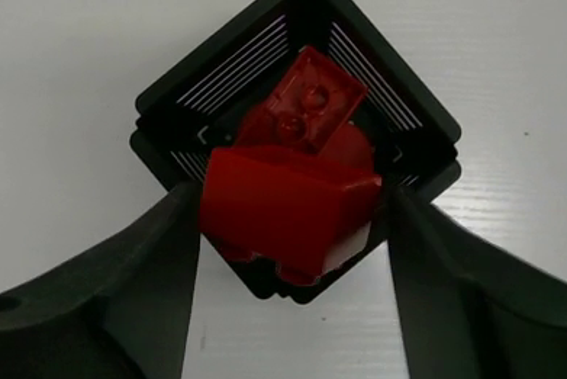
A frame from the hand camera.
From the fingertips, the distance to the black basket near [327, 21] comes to 8 cm.
